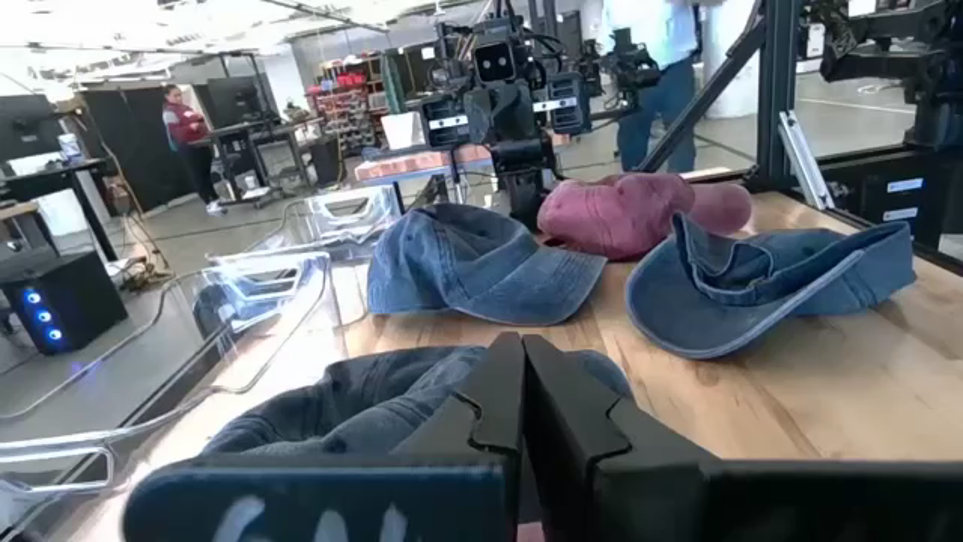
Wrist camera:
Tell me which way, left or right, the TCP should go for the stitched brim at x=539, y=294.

right

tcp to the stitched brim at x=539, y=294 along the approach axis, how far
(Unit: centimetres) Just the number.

36

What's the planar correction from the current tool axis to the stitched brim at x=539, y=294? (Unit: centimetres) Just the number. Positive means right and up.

4, -13

